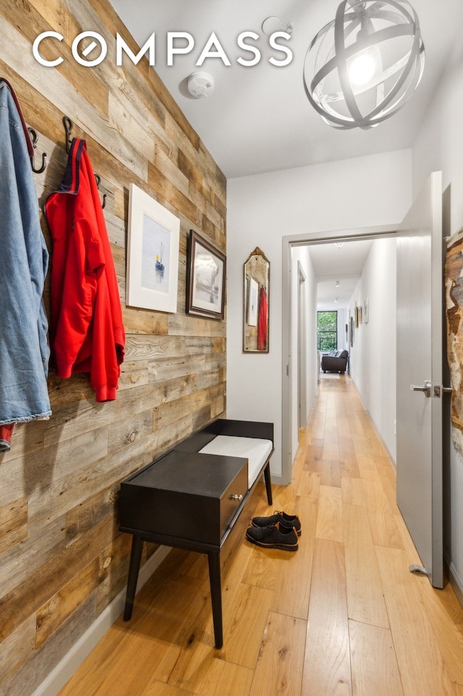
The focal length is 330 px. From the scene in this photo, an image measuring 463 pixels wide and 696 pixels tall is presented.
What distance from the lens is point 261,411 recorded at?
284 centimetres

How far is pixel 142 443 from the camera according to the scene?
1.62 m

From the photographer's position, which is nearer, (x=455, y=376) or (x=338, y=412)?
(x=455, y=376)

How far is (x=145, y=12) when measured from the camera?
1.47 m

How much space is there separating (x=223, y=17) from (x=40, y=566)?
232cm

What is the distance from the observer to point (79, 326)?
42.9 inches

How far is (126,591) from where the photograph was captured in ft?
4.73

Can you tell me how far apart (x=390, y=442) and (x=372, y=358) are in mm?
2017

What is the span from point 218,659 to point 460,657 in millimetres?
934

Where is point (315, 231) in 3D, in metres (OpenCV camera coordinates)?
(0.69, -0.96, 2.68)

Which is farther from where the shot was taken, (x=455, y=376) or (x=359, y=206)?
(x=359, y=206)

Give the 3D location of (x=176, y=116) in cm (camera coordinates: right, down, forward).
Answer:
(-34, -140, 198)

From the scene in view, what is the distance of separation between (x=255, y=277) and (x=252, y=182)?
0.84m

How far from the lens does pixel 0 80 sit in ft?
2.80

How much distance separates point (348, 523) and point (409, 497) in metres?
0.42

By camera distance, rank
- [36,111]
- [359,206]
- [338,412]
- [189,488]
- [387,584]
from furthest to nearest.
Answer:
[338,412], [359,206], [387,584], [189,488], [36,111]

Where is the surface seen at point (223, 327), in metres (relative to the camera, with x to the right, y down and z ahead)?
(-0.07, -0.18, 2.86)

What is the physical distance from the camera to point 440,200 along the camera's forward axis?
160 centimetres

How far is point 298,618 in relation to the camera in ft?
4.71

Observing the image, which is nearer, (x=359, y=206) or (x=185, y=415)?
(x=185, y=415)

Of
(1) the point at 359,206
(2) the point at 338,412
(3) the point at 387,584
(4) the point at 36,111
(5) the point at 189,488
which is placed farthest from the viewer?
(2) the point at 338,412

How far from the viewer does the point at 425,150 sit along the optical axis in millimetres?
2117

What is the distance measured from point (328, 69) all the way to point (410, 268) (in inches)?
51.6
